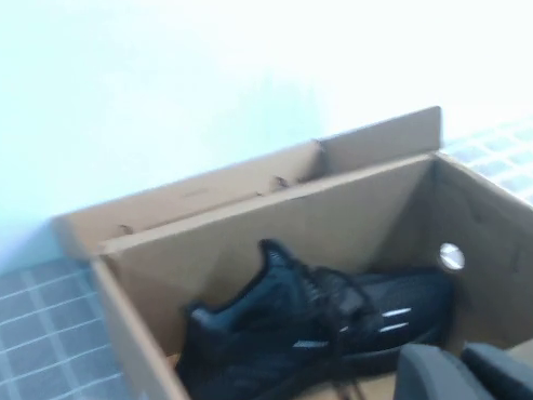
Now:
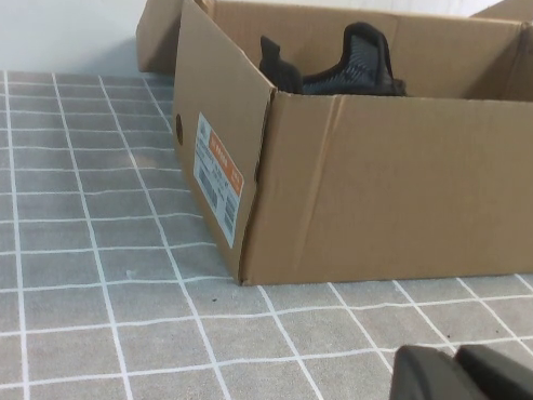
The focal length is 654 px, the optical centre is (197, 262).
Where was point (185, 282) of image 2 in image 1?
out of view
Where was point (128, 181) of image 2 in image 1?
out of view
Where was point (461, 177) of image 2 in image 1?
out of view
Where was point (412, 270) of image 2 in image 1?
out of view
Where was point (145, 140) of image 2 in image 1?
[90, 365]
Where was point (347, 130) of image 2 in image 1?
out of view
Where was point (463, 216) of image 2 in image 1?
out of view
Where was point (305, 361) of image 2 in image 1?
out of view
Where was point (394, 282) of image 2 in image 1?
out of view
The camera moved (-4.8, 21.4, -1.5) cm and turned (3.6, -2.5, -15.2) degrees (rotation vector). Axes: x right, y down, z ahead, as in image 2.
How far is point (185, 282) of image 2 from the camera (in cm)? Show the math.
Same point in image 1: out of view, so can't triangulate
Estimated depth ≈ 41.0 cm
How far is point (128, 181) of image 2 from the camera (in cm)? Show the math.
Same point in image 1: out of view, so can't triangulate
Estimated depth ≈ 51.7 cm
